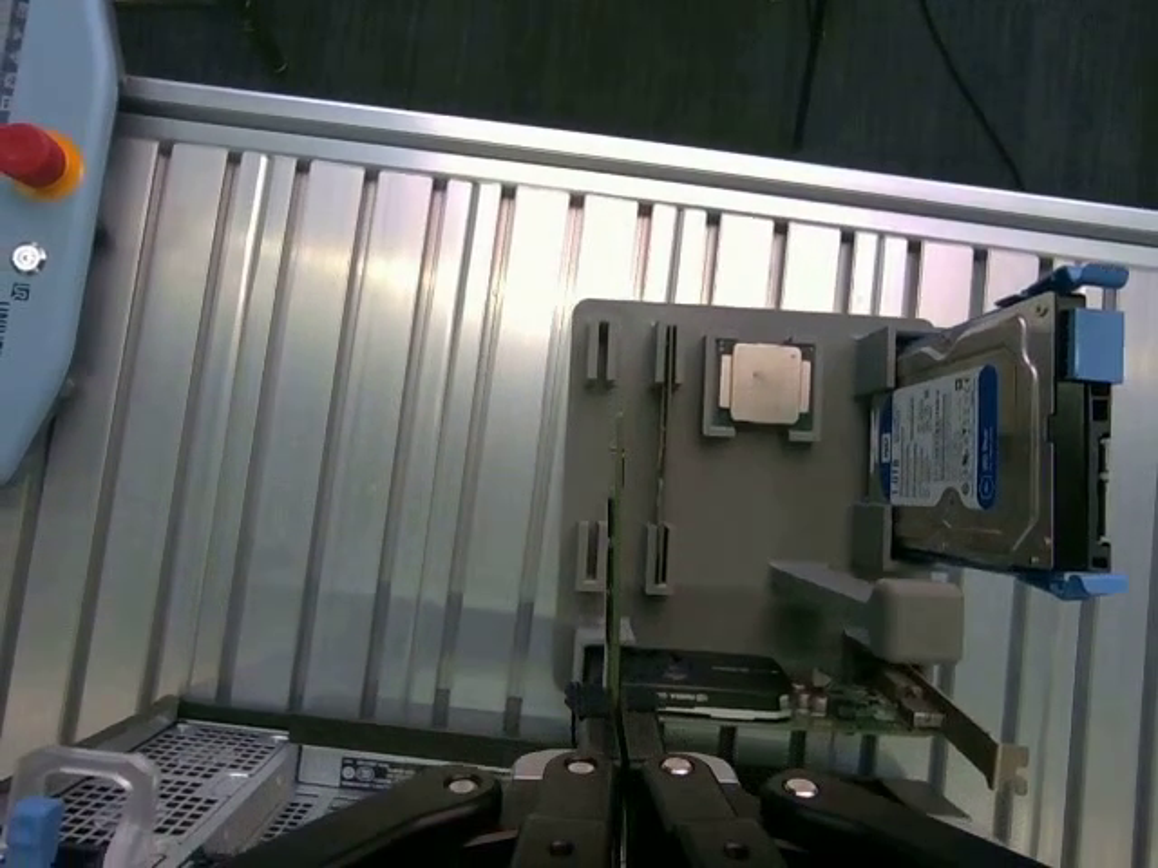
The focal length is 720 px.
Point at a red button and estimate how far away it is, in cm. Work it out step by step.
Pixel: (33, 161)
Opposite edges: (33, 125), (33, 188)
Apparent size = 188 - 125 = 63 px
True size ≈ 3.0 cm
Depth = focal length · true size / apparent size = 720 · 3.0 / 63 = 34.3 cm
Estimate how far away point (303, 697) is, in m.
0.39
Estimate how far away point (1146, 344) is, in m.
0.42
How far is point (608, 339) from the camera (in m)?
0.38
